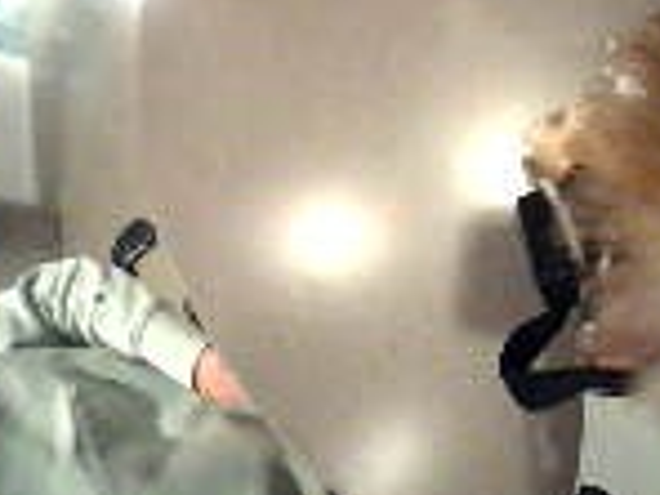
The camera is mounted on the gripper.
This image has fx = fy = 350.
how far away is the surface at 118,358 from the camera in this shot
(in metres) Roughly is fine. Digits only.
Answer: 0.37
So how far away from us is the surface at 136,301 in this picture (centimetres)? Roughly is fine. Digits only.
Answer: 37
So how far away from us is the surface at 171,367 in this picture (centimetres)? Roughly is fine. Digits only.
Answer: 35
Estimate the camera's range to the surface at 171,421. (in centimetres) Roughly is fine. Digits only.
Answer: 34
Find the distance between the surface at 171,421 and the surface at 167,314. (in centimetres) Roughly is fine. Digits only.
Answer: 12
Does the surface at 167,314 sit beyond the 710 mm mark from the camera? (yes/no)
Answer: no
